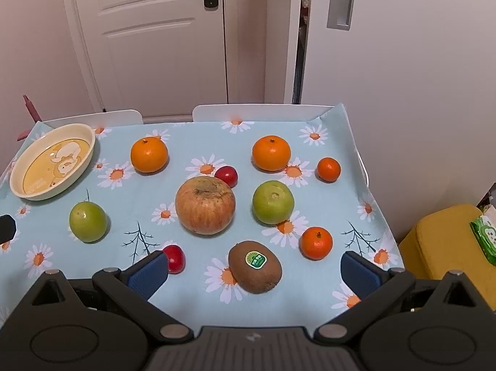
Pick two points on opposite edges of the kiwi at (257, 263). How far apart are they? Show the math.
Actual size: about 4.9 cm
Edge pixels: (237, 281), (271, 251)
Apparent size = sqrt((271 - 237)^2 + (281 - 251)^2) = 45 px
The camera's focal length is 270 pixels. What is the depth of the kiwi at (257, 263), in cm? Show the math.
Depth = focal length * actual size / apparent size = 270 * 4.9 / 45 = 29.4 cm
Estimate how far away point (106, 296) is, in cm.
7.1
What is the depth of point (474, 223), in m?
0.68
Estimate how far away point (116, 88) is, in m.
1.30
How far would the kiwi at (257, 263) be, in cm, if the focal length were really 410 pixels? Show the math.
Depth = focal length * actual size / apparent size = 410 * 4.9 / 45 = 44.6 cm
